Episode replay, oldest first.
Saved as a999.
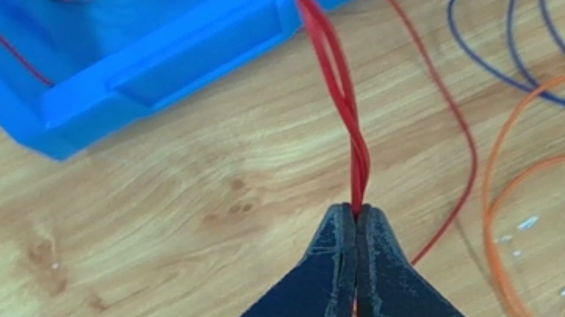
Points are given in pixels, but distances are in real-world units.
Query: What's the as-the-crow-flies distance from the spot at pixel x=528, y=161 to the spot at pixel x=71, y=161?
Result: 20.4 centimetres
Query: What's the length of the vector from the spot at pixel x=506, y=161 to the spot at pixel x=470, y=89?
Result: 3.6 centimetres
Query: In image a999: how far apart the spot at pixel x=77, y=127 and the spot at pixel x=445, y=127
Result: 15.1 centimetres
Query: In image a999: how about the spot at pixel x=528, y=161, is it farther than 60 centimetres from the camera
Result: Nope
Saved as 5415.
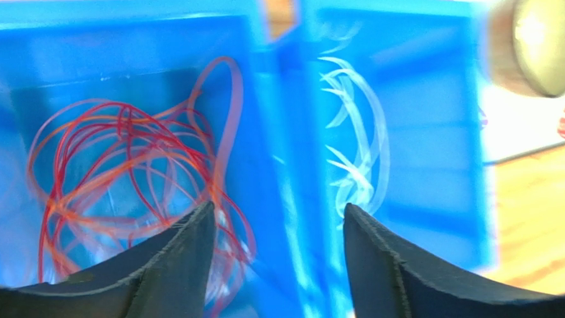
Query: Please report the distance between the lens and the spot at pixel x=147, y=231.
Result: 26.9 centimetres
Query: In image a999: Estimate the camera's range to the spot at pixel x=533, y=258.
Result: 26.9 centimetres
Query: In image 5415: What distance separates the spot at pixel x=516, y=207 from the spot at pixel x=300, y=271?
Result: 40.6 centimetres
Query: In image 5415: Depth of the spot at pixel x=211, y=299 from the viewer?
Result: 28.4 centimetres
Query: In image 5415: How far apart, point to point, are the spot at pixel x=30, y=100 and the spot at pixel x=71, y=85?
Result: 2.7 centimetres
